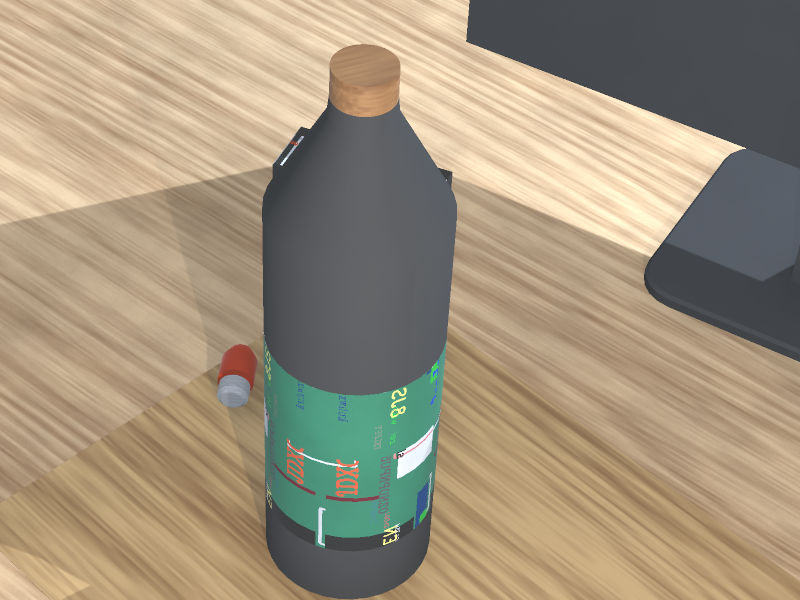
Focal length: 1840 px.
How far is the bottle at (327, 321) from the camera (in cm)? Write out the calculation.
Real size ≈ 8.6 cm
Endpoints: (263, 321), (447, 321)
Size in pixels = 447 - 263 = 184 px
Depth = focal length × real size / size in pixels = 1840 × 8.6 / 184 = 86.0 cm
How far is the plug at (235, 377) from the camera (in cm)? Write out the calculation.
Real size ≈ 3.7 cm
Endpoints: (230, 406), (242, 345)
Size in pixels = √((242 - 230)² + (406 - 345)²) = 62 px
Depth = focal length × real size / size in pixels = 1840 × 3.7 / 62 = 109.8 cm
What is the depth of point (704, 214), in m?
1.177
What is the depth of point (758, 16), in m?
1.064
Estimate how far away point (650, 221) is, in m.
1.185
